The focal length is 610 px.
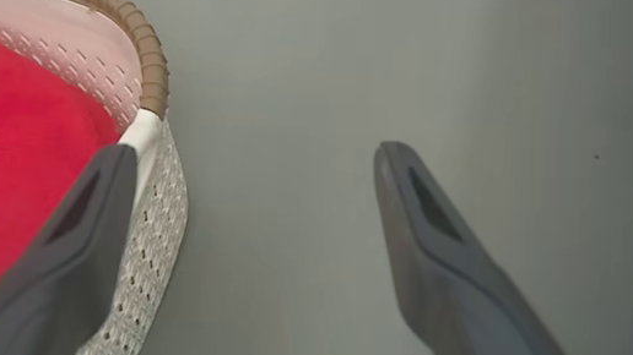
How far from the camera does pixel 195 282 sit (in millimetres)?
354

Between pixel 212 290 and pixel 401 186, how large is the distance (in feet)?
0.89

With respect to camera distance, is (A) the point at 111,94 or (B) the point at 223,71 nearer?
(A) the point at 111,94

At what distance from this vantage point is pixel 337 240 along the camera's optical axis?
0.36m

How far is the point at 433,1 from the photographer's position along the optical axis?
1.396 feet

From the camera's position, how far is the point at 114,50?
0.28 meters

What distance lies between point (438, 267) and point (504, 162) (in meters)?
0.30

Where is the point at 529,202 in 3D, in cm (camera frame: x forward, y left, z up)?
(35.8, -12.4, -1.4)

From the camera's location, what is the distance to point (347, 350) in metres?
0.33

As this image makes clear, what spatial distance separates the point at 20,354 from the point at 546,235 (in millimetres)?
325

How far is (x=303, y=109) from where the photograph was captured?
15.66 inches

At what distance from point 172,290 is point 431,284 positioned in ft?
0.96

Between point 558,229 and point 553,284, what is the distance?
3.3 cm

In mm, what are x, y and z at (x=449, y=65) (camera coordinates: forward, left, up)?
(402, -89, 75)

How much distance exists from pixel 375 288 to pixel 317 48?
0.568 feet

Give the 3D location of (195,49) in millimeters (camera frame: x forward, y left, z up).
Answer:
(427, 88, 93)

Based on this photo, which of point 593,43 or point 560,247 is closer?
point 560,247

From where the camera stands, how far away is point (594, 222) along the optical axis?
0.35m

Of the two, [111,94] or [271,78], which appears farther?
[271,78]

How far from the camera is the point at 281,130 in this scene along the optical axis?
39.3 cm

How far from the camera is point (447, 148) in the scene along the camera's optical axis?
0.38 m
